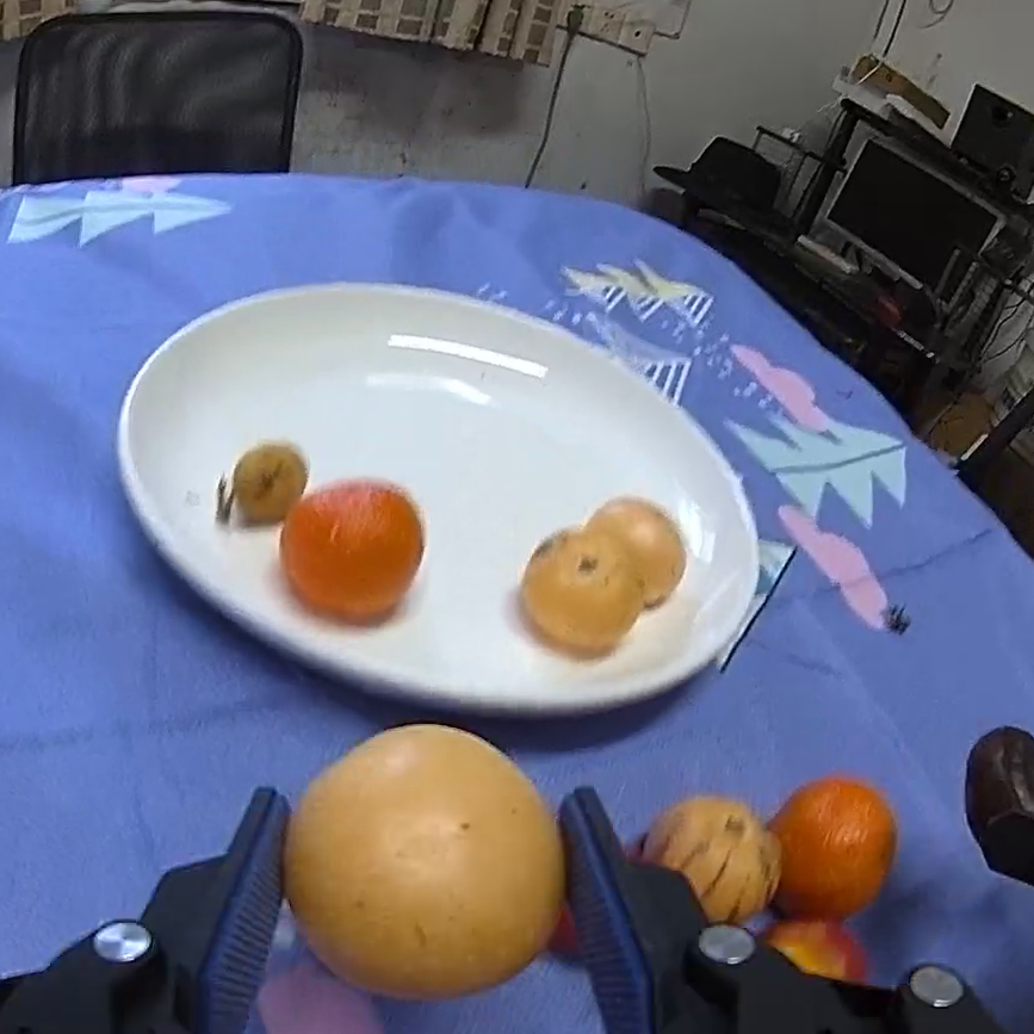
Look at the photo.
Q: Give the horizontal direction the tangerine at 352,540 has to move in to be centred in the image.
A: right
Q: Is the tangerine over 2.8 centimetres wide?
A: yes
Q: How must the pale yellow round fruit at 419,847 translate in the camera frame (left/right, up/down, forward/back) to arrive where the white plate at 505,421 is? [cm]
A: 4.1 right, 12.6 up, 24.6 forward
